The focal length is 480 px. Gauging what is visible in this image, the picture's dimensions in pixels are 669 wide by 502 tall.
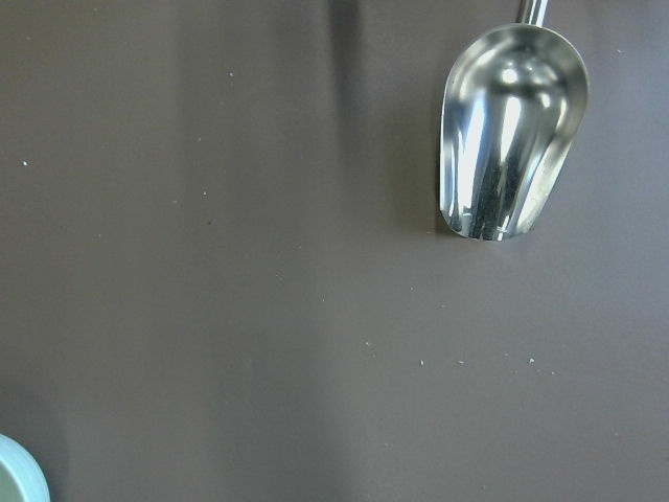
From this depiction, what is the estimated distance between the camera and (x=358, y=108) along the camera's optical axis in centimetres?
37.3

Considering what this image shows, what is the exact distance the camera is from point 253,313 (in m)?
0.366

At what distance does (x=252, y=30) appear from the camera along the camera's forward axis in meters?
0.380

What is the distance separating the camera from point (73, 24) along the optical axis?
1.265ft

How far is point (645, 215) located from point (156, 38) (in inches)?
15.74

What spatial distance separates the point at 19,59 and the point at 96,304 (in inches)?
8.19

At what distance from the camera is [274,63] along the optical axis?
37.7 centimetres

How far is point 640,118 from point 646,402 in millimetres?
211

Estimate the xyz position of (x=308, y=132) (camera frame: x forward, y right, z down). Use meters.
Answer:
(0.373, -0.021, -0.090)

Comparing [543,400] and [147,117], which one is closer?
[543,400]

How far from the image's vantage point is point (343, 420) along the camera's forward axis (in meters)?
0.359

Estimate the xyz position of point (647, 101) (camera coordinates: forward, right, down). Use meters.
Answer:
(0.364, 0.236, -0.112)

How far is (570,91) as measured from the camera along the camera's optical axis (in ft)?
1.097

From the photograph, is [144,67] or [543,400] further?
[144,67]

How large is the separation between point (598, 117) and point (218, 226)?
0.985 ft

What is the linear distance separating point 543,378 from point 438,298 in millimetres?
95

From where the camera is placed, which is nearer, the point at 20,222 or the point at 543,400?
the point at 543,400

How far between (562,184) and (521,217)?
48mm

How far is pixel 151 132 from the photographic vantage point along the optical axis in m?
0.378

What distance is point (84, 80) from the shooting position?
38.2 cm

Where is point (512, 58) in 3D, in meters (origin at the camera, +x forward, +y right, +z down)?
(0.339, 0.124, -0.134)
